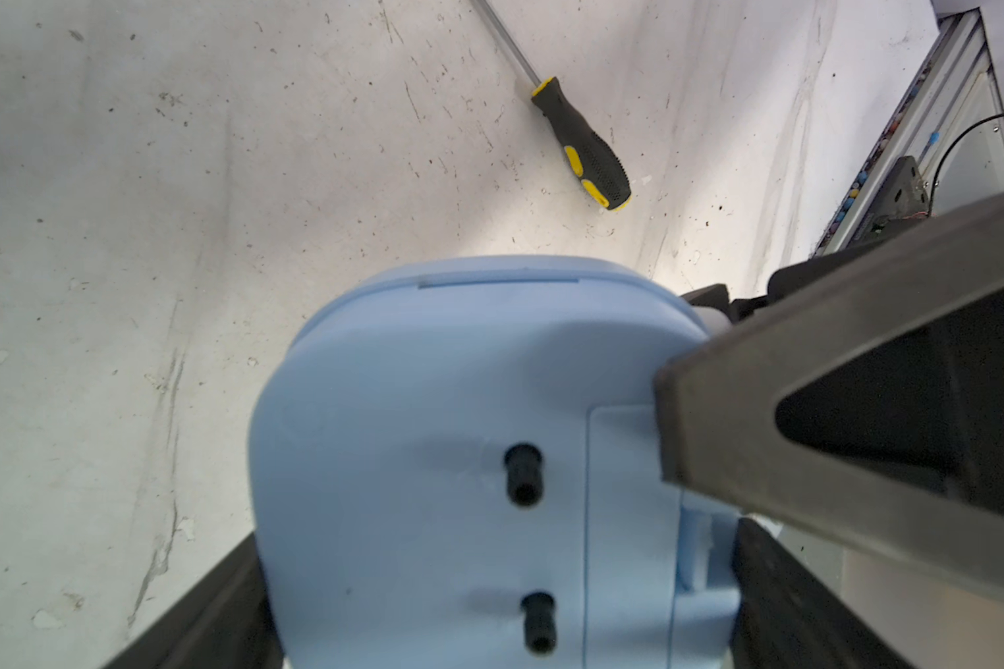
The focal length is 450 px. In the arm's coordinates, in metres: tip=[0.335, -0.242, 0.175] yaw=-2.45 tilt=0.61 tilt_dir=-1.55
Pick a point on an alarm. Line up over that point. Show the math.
Alarm: at (414, 422)
Where the gripper would land: (517, 544)
Gap right in the picture ≈ -0.025 m
Gap up in the picture ≈ 0.031 m
Picture right, in the arm's axes = (cos(yaw), sin(yaw)) = (cos(-2.45), sin(-2.45)) = (-0.770, -0.638)
Picture up, in the arm's axes = (-sin(yaw), cos(yaw)) = (0.638, -0.770)
Move = gap right × picture right + gap up × picture up = -0.025 × (-0.770, -0.638) + 0.031 × (0.638, -0.770) = (0.039, -0.008) m
Goal = tip + move = (0.335, -0.242) + (0.039, -0.008) = (0.374, -0.250) m
Distance to move = √(0.039² + (-0.008)²) = 0.040 m
Lined up already (within 0.02 m)? 0.040 ≥ 0.02, so no
